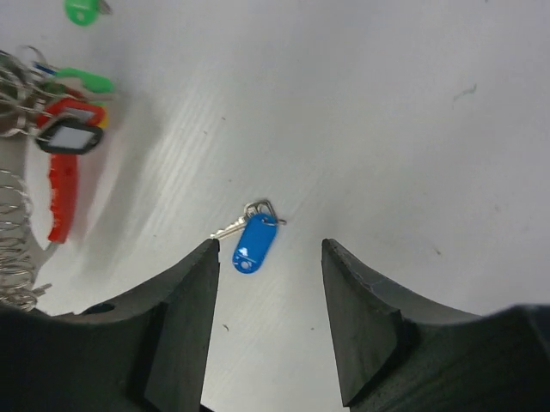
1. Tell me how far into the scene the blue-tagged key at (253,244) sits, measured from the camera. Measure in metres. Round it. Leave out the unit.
0.24
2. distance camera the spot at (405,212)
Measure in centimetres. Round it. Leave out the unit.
24
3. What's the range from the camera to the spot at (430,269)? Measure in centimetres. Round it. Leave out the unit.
24
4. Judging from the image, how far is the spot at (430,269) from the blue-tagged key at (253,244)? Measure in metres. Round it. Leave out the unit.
0.13
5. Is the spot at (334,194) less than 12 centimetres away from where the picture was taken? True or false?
False.
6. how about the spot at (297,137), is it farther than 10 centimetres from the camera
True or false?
True.
